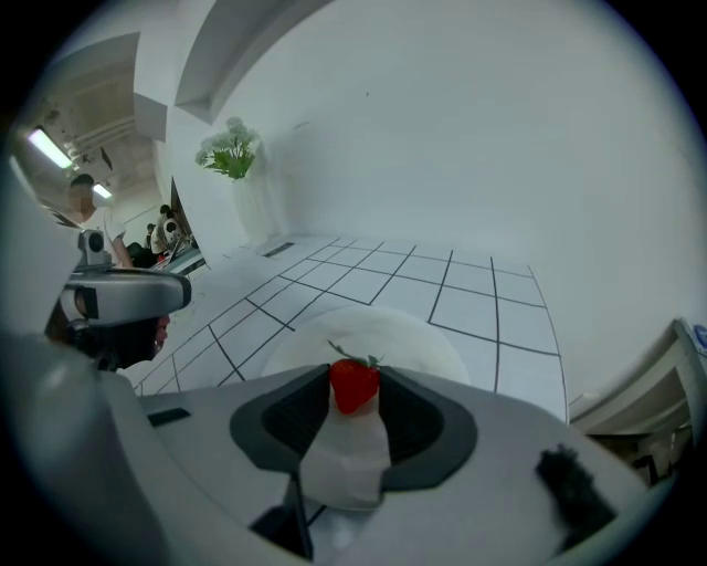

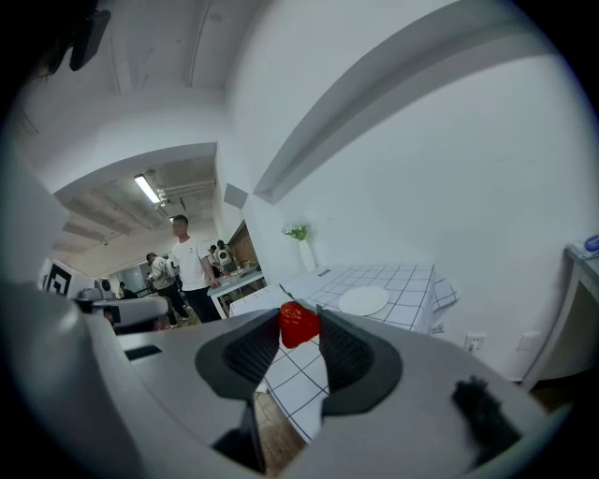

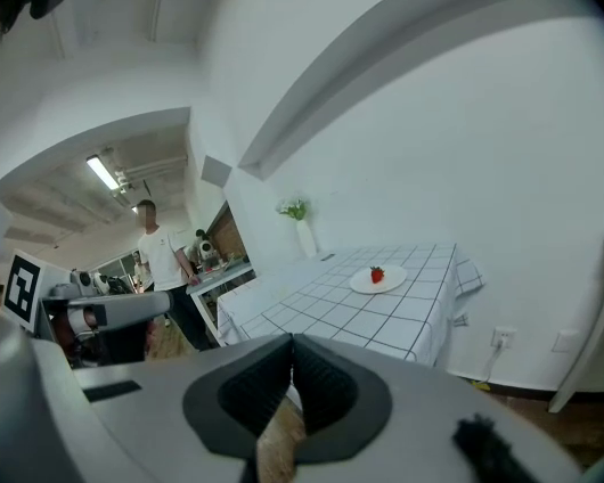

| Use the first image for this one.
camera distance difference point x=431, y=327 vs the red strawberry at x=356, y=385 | 4 cm |
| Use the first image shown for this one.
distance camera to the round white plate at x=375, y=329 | 15 cm |
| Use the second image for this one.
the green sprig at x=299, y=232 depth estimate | 83 cm |
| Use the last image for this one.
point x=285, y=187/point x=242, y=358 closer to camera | point x=242, y=358 |
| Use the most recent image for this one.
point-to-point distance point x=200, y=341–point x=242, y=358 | 188 cm |
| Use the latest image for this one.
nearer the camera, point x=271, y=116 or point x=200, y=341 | point x=271, y=116 |
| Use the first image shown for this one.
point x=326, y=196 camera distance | 36 cm |
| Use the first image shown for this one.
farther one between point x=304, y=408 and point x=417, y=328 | point x=417, y=328 |
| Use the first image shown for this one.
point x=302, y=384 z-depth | 8 cm |
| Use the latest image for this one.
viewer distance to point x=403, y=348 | 21 cm |
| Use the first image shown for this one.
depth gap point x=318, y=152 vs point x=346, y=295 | 9 cm |
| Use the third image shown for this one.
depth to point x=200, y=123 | 91 cm |
